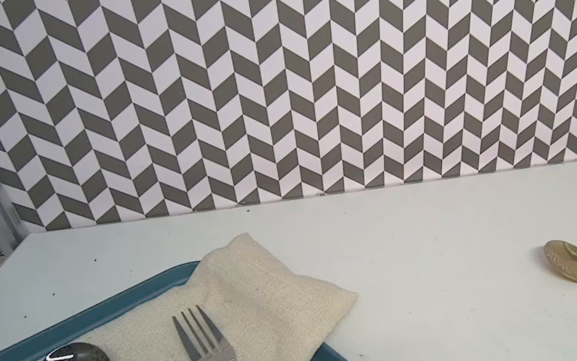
Prompt: Is the surface at [437, 15] less than 300 mm away from where the picture was taken? Yes or no?
Response: No

Prompt: Quick sanity check: the surface at [543, 95] more than 1000 mm out from the camera? Yes or no?
Response: No

Prompt: The surface at [253, 333] is how far from the camera, in millimeters?
Response: 298 mm

Prompt: How far into the scene is the surface at [257, 316], counting from the camera, in millimeters?
Response: 310 mm

Prompt: What depth does the camera see the surface at [64, 91] at, in millimeters?
Response: 477 mm

